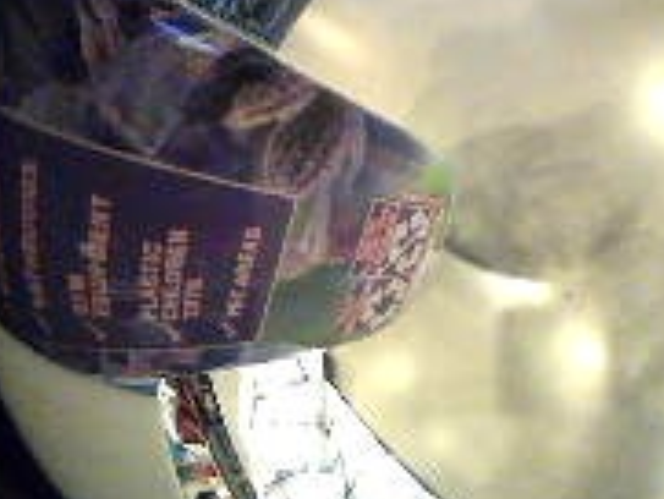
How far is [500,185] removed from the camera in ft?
0.48

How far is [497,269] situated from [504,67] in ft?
0.48

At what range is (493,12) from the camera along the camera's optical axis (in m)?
0.14

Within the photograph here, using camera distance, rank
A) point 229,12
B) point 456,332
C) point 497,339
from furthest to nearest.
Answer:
point 229,12
point 456,332
point 497,339

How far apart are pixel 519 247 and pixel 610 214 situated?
0.06m

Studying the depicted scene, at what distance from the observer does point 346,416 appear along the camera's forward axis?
0.26 metres

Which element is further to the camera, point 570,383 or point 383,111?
point 383,111

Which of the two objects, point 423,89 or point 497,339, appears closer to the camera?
point 497,339

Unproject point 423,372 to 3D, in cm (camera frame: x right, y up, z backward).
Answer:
(5.9, -9.2, -19.3)

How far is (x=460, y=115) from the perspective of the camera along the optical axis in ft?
0.57

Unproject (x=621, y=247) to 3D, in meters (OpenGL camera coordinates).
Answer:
(0.138, -0.009, -0.087)

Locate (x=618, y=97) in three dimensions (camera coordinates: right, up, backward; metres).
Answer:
(0.151, 0.080, -0.078)

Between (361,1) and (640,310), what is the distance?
0.49 m

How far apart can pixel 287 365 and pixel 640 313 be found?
12.03 inches

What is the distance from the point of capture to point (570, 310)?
0.11m

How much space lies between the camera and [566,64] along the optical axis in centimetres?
10.2

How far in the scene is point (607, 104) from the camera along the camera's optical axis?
8.5cm

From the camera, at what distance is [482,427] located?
153 millimetres

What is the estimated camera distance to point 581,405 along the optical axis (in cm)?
10.2

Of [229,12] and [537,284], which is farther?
[229,12]

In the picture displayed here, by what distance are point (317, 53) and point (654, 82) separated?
457 millimetres

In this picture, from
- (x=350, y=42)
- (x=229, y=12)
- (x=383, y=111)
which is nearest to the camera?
(x=383, y=111)

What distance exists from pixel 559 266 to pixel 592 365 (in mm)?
59
